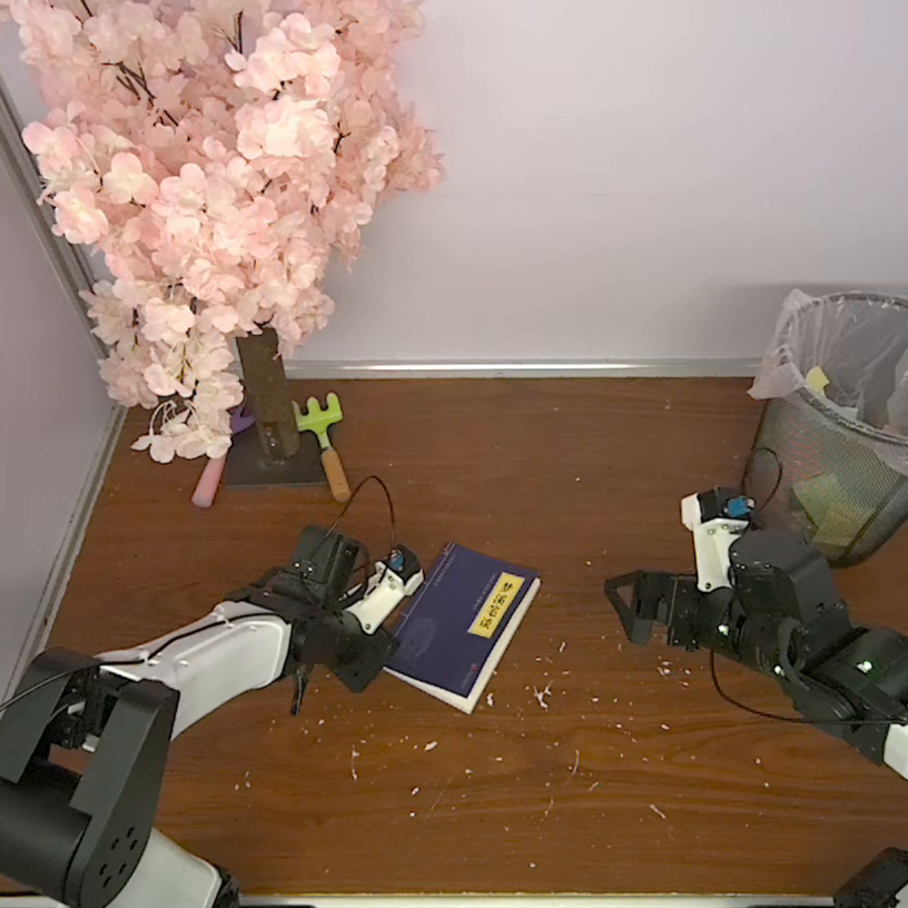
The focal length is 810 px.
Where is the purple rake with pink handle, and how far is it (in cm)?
(206, 490), 108.1 cm
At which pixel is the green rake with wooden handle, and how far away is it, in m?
(316, 417), 1.164 m
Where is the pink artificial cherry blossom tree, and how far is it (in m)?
(238, 126), 0.627 m
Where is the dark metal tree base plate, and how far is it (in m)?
(257, 456), 1.131 m
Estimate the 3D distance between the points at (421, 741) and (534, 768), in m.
0.125
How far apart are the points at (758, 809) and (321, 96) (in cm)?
78.9
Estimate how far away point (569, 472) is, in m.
1.110
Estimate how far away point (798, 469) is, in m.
0.919
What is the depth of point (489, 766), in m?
0.861
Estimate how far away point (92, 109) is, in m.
0.773
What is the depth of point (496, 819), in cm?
83.0
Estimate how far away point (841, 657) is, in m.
0.575
